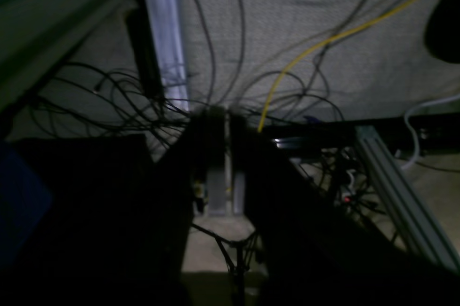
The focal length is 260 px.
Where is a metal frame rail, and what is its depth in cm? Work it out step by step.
Pixel: (398, 193)
Opposite edges: (397, 229), (428, 210)
Apparent size = √((428 − 397)² + (229 − 210)²) = 36 px
True size ≈ 7.4 cm
Distance from the camera = focal length × true size ÷ apparent size = 260 × 7.4 ÷ 36 = 53.4 cm
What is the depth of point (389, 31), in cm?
54.6
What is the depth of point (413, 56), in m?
0.591
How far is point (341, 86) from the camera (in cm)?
64.9
